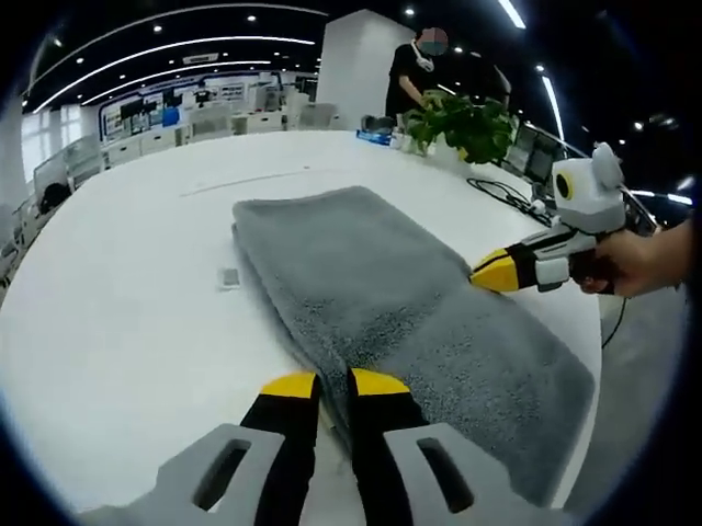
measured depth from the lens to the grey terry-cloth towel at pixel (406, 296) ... 17 cm
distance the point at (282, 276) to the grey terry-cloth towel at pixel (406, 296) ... 9 cm
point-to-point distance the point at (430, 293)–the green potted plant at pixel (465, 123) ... 65 cm
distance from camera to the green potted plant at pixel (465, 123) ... 53 cm
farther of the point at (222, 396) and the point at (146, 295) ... the point at (146, 295)
